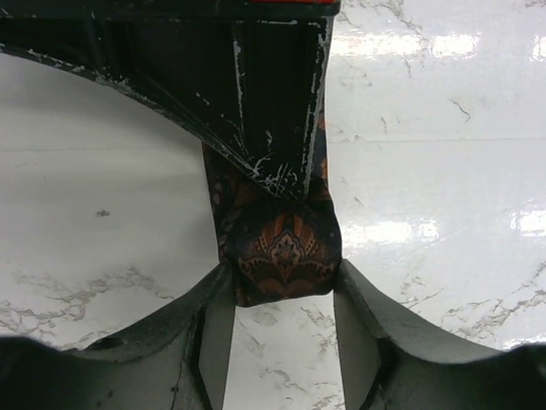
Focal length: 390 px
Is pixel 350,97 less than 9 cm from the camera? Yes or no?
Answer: no
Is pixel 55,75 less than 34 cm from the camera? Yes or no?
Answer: yes
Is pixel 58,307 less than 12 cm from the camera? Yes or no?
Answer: no
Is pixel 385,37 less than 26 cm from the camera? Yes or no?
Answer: yes
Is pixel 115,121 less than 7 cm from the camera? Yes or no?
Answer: no
